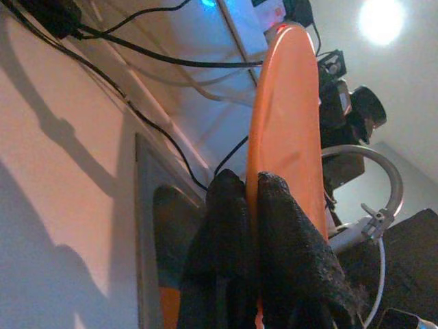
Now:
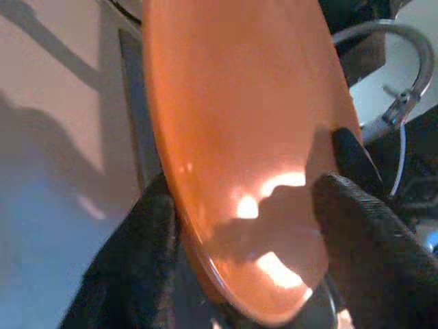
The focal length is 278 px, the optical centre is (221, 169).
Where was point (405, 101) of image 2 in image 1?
[381, 221]
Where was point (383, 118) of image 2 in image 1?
[362, 232]
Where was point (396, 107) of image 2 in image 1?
[373, 225]
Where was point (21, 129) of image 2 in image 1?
[50, 244]
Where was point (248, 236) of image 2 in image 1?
out of view
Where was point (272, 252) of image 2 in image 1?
out of view
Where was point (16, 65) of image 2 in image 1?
[54, 182]
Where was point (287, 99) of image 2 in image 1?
hidden
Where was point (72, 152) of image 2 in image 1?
[86, 264]
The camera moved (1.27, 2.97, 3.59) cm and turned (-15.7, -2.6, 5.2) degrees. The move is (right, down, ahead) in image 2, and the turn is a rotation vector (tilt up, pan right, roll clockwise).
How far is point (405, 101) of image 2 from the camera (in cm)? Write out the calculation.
In image 1: (381, 221)
Lens distortion: small
Corrected for the turn = (381, 221) rotated by (15.7, 2.6, -5.2) degrees = (398, 129)
Disparity in y = 129 − 101 = 28 px
Pixels from centre = 129 − 169 = -40 px
Depth = (focal length × move down − pixels from centre × move ahead) / disparity = (278 × 2.97 − (-40) × 3.59) / 28 = (825.66 − (-143.6)) / 28 = 969.26 / 28 = 34.6 cm
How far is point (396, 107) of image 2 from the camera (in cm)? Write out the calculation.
In image 1: (373, 225)
Lens distortion: small
Corrected for the turn = (373, 225) rotated by (15.7, 2.6, -5.2) degrees = (389, 134)
Disparity in y = 134 − 107 = 27 px
Pixels from centre = 134 − 169 = -35 px
Depth = (focal length × move down − pixels from centre × move ahead) / disparity = (278 × 2.97 − (-35) × 3.59) / 27 = (825.66 − (-125.65)) / 27 = 951.31 / 27 = 35.2 cm
